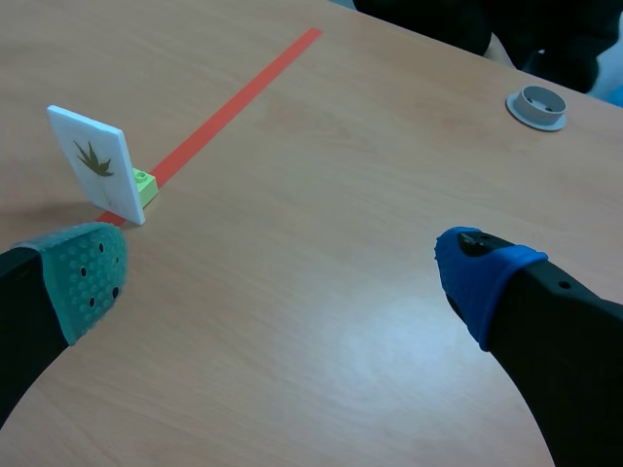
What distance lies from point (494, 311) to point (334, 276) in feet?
0.763

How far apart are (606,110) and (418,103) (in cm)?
28.9

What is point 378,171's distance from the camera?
396mm

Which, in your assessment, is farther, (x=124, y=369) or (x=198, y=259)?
(x=198, y=259)

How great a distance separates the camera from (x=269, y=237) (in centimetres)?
33.2

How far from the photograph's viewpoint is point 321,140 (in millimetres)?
412

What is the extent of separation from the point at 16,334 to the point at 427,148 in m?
0.415

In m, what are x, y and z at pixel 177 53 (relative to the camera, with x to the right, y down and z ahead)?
(-0.172, -0.219, 0.465)

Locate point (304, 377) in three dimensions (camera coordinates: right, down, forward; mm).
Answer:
(-9, 103, 270)

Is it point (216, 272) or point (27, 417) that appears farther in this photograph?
point (216, 272)

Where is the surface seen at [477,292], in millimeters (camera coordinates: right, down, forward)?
(39, 15, 92)

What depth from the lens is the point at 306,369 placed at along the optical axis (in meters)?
0.272

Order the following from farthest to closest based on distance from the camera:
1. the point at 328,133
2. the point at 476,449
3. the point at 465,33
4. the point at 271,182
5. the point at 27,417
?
the point at 465,33 → the point at 328,133 → the point at 271,182 → the point at 476,449 → the point at 27,417

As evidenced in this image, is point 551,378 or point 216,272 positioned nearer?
point 551,378

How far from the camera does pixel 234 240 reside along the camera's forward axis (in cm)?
32.5

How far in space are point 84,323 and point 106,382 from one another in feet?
0.622

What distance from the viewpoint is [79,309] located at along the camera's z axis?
94mm

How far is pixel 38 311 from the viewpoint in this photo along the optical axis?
82 mm

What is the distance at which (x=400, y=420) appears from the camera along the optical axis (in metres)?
0.261

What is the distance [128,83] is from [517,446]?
0.499 meters

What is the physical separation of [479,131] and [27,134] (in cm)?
48.7

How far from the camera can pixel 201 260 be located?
310 mm

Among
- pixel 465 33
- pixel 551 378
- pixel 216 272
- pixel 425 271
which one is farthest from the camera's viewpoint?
pixel 465 33
